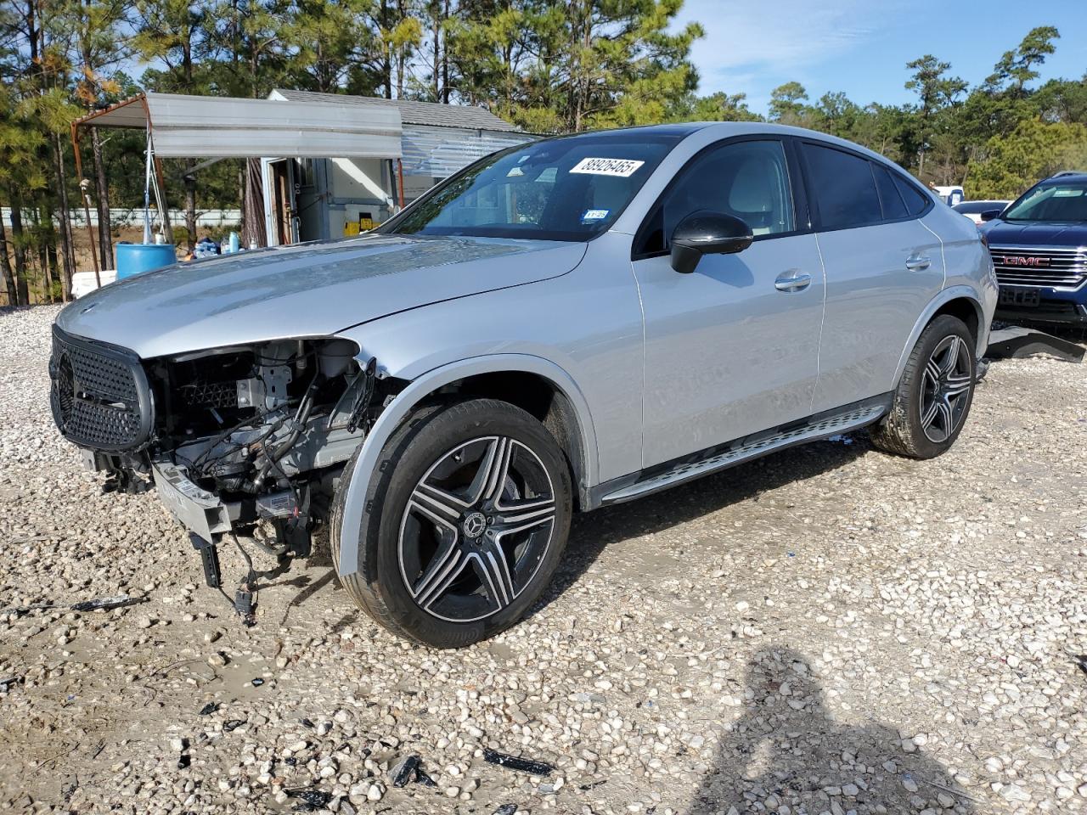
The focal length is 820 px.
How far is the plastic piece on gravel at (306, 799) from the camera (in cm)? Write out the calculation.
Edge pixels: (287, 795), (331, 795)
True size ≈ 12.0 cm
Size in the image = 331 - 287 = 44 px
Distance = focal length * true size / size in the image = 820 * 12.0 / 44 = 223.6 cm
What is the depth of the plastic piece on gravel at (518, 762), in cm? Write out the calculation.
Edge pixels: (482, 754), (552, 771)
True size ≈ 20.7 cm
Size in the image = sqrt((552 - 482)^2 + (771 - 754)^2) = 72 px
Distance = focal length * true size / size in the image = 820 * 20.7 / 72 = 235.8 cm
